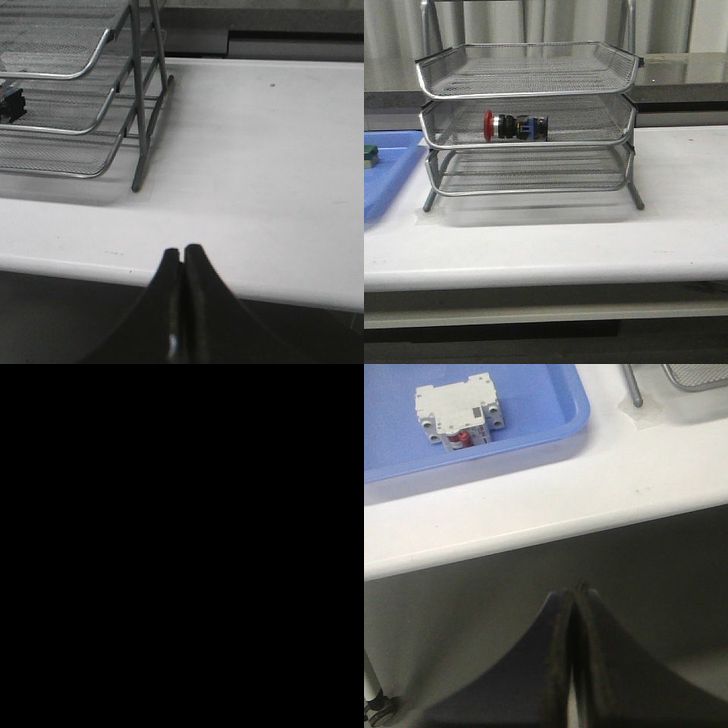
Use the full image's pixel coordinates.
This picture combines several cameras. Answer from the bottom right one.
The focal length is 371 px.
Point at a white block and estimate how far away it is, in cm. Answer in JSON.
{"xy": [456, 418], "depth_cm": 34.9}
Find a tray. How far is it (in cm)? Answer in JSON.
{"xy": [556, 406], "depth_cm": 39.9}
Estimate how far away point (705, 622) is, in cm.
102.4
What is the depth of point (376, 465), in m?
0.372
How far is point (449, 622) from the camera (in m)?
1.041
